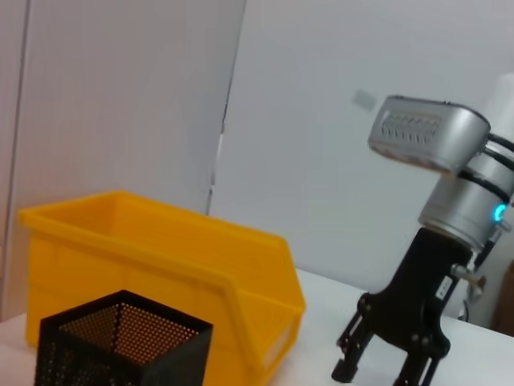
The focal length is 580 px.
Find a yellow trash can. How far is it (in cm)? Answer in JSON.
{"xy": [163, 270], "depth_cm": 44.0}
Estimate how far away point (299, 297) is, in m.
0.558
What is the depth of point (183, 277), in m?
0.438
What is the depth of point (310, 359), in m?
0.596
